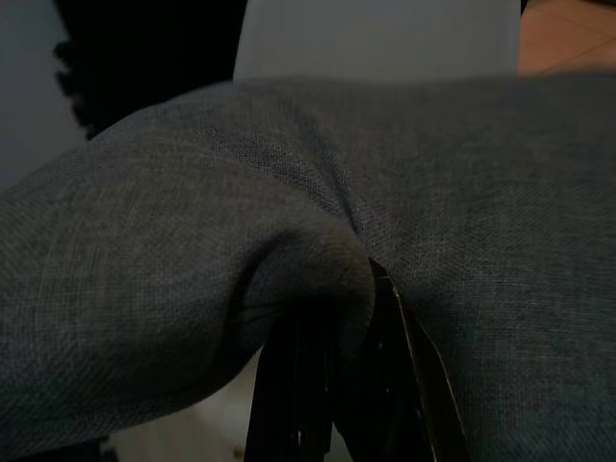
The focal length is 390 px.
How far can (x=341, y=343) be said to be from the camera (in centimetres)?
7.6

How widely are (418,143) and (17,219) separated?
106mm

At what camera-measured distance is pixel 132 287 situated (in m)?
0.06

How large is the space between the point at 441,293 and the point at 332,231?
0.126ft

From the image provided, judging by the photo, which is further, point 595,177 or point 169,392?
point 595,177

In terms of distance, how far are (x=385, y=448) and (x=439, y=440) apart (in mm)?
11

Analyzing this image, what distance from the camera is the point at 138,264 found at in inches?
2.60

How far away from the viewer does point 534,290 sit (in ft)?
0.29

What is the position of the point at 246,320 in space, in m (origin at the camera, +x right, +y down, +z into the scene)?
(-0.012, 0.017, 0.075)

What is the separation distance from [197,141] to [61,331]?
2.56 inches

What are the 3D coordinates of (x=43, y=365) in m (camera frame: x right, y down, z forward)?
(-0.041, 0.021, 0.060)

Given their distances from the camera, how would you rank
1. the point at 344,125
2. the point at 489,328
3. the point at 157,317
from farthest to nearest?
the point at 344,125
the point at 489,328
the point at 157,317

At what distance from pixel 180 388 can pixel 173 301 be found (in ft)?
0.06

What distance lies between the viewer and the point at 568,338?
8.3 cm

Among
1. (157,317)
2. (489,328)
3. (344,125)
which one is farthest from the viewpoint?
(344,125)

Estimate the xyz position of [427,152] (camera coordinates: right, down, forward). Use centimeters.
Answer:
(3.6, -2.4, 12.2)

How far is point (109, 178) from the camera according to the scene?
0.265 ft

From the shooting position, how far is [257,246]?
0.07m

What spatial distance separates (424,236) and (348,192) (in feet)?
0.08

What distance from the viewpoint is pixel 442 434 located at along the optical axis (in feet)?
0.20

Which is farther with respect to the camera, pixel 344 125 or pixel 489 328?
pixel 344 125

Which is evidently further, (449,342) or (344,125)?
(344,125)

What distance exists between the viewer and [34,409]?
6.3 centimetres
